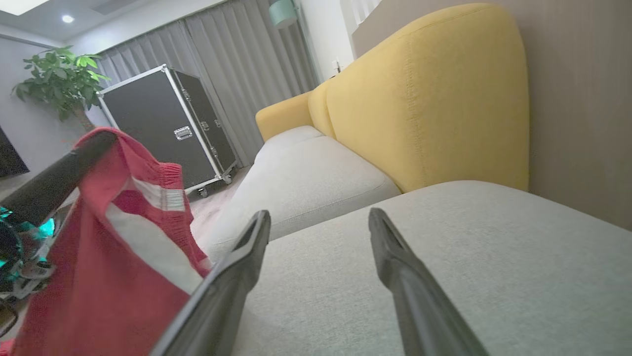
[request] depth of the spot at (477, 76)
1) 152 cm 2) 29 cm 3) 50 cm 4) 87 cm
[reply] 3
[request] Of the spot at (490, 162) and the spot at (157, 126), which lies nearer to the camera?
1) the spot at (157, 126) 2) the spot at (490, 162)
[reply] 2
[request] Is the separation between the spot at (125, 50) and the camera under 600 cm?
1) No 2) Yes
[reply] 2
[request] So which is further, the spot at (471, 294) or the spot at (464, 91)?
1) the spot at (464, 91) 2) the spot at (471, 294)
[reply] 1
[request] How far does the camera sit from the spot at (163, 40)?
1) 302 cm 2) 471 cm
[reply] 1
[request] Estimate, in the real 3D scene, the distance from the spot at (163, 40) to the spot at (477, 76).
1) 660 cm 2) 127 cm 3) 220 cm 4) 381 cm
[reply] 4
